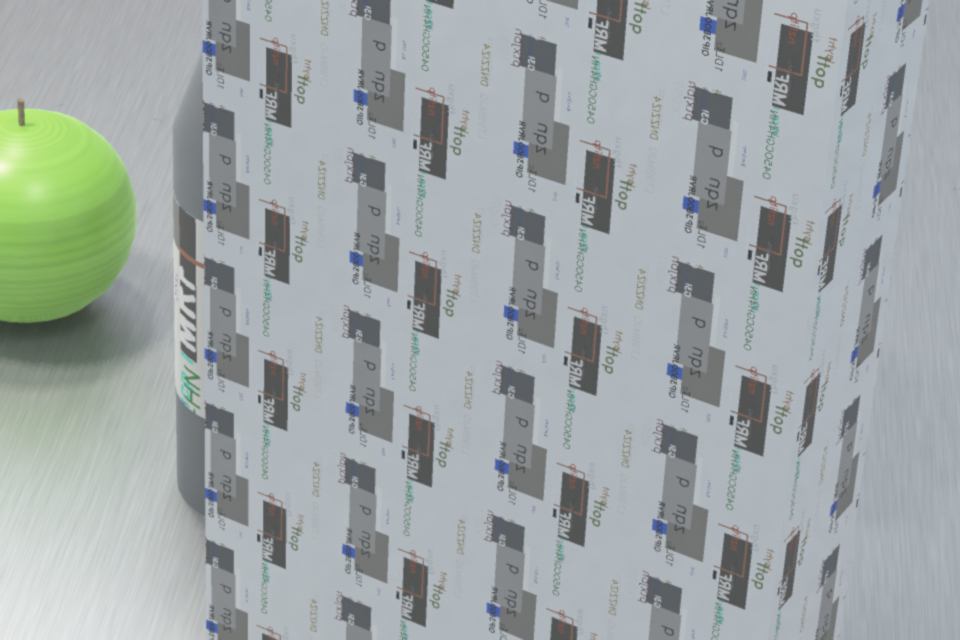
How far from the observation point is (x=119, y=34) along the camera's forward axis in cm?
127.7

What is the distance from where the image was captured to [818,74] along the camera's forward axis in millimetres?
689

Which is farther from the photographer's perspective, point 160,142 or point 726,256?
point 160,142

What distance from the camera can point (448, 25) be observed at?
0.743 m

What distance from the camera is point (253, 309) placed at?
2.711 ft

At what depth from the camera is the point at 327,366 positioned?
2.691 ft

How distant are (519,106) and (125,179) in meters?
0.338

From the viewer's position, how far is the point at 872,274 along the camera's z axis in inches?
29.79

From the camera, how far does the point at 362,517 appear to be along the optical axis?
84.0 cm

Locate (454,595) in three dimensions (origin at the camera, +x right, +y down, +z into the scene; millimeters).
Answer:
(-8, 81, 833)

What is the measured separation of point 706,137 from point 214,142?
0.161 metres

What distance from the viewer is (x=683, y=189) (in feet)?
2.380

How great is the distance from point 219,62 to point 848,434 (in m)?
0.204

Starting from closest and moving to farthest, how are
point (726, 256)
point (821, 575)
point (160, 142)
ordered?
point (726, 256) → point (821, 575) → point (160, 142)

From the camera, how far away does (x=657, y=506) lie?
30.57 inches

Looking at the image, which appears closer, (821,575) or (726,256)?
(726,256)

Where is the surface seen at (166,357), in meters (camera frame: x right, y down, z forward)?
(-0.116, 0.014, 1.046)

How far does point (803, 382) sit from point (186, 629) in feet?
0.860

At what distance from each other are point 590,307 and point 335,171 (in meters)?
0.084

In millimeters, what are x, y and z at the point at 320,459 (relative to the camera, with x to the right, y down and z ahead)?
(-47, 41, 838)

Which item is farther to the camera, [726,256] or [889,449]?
[889,449]

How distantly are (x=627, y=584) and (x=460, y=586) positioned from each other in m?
0.059

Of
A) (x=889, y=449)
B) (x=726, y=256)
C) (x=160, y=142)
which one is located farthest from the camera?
(x=160, y=142)
